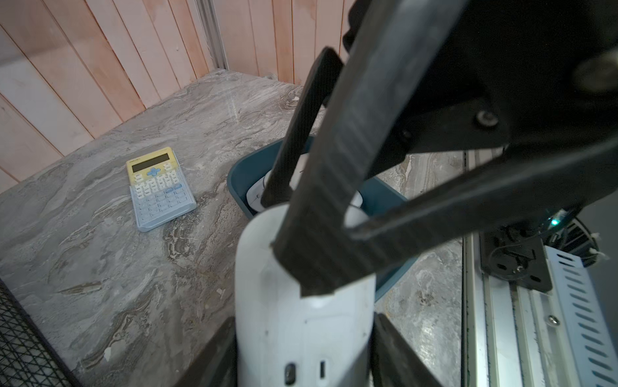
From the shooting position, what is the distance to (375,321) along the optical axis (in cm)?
8.4

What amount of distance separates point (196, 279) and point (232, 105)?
415mm

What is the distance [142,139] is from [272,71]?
40.9 cm

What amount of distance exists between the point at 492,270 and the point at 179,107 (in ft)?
2.208

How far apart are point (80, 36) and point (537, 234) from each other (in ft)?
2.710

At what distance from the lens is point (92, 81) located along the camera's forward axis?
1.483 ft

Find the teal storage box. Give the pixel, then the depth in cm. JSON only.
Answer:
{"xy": [247, 172], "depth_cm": 33.0}

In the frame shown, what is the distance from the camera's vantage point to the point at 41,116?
397mm

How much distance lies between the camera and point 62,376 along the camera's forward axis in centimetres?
20.8

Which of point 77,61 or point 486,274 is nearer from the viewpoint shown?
point 486,274

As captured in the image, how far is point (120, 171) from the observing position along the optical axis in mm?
396

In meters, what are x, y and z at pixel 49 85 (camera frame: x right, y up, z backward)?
(-0.474, 0.185, -0.398)

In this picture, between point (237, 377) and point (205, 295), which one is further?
point (205, 295)

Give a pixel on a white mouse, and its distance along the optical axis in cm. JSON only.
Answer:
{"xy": [302, 337], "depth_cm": 7.3}

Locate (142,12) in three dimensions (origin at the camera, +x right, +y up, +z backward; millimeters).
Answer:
(-379, 385, -503)

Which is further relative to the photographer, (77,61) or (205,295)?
(77,61)

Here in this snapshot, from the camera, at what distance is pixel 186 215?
0.336 meters

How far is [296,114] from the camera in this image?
10.7 centimetres

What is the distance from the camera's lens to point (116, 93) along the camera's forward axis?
0.496m
